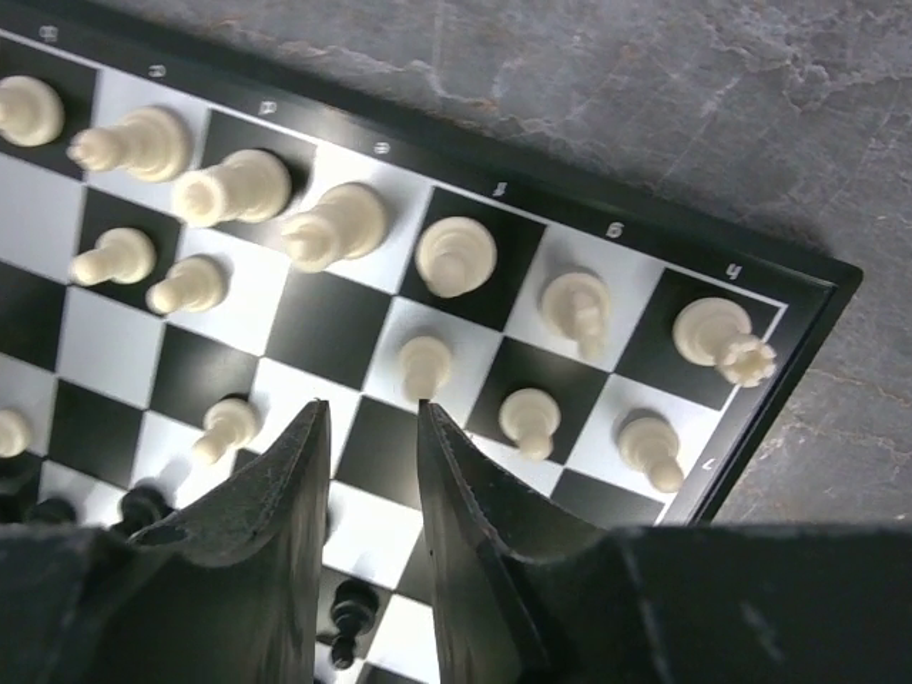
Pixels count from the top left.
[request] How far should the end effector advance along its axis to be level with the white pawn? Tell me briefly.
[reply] About 24mm along the axis.
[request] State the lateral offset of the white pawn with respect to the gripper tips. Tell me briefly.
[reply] Just about 15mm to the right.
